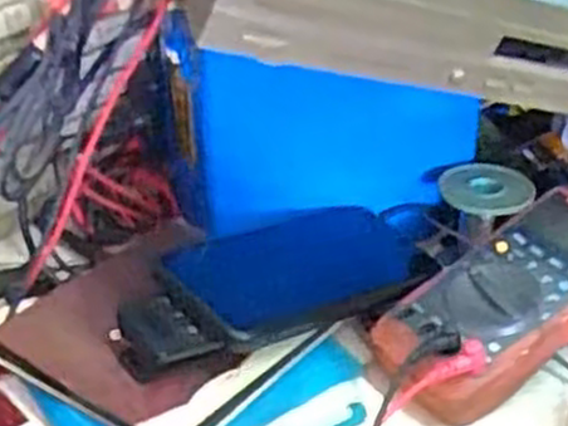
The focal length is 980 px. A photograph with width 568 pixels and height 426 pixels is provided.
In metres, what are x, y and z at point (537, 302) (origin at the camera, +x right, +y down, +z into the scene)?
(0.142, 0.050, 0.532)

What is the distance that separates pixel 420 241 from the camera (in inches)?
25.08

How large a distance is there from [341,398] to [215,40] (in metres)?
0.207

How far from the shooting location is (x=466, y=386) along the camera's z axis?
50.3 centimetres

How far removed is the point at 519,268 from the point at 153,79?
27.6cm

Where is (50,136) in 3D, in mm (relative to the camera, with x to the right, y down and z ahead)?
(-129, -43, 577)

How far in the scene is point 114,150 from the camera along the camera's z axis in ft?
2.265

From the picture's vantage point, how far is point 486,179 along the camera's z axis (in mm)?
616

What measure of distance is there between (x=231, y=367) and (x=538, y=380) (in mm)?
177

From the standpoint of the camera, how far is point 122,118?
68.0cm

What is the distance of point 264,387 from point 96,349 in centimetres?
8.9

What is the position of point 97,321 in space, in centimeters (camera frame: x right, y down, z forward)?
(-9.6, 5.7, 53.2)

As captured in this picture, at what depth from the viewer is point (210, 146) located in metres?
0.649

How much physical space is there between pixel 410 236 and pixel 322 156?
0.092 m

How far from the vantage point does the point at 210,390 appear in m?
0.493

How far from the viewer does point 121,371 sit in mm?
510

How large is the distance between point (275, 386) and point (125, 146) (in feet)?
0.797

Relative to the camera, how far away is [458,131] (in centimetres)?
68.0
